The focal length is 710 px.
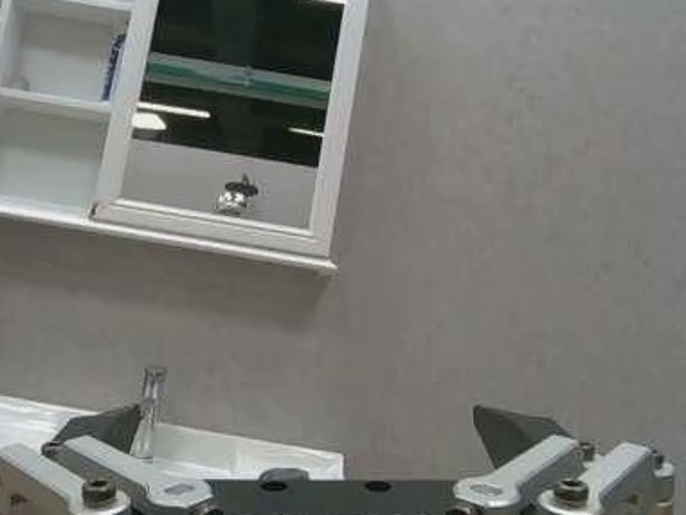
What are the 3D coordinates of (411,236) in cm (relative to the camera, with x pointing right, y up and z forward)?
(14.3, 4.5, 153.2)

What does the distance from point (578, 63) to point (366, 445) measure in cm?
95.2

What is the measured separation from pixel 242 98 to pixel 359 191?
1.043ft

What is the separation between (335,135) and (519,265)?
0.487m

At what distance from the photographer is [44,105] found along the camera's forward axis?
4.631 ft

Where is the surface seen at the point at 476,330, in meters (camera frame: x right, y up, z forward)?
(0.279, -0.155, 1.530)

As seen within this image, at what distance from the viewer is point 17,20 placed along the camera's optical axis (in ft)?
4.709

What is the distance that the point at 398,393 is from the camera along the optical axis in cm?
150.3

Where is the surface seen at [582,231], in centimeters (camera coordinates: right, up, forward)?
(51.2, 5.7, 157.1)

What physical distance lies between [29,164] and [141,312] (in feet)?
1.321

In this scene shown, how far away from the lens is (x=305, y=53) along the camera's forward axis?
1.461m

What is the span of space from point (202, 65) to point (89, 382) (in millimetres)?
705

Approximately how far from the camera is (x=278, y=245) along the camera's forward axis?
139.4cm

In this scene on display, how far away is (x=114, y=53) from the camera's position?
1480 mm

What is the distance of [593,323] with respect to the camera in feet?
5.112

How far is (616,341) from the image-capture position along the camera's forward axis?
5.119ft

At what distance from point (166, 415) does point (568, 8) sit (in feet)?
4.091

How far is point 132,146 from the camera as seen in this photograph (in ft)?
4.625
